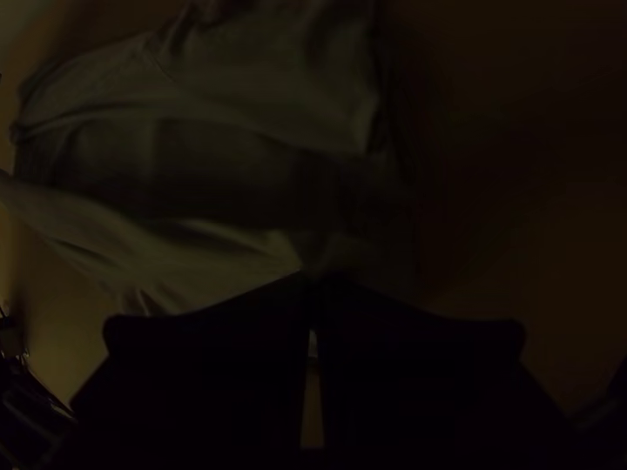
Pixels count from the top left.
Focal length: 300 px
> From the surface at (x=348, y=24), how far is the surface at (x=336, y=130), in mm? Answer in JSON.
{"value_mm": 73}
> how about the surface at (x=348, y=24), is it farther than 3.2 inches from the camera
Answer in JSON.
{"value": true}
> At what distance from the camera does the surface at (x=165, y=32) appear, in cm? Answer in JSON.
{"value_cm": 16.1}
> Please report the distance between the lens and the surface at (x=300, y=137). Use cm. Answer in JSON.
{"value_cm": 16.6}
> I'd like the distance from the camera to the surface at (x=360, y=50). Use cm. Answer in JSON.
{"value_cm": 15.2}
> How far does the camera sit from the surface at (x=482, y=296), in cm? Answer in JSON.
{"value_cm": 18.6}
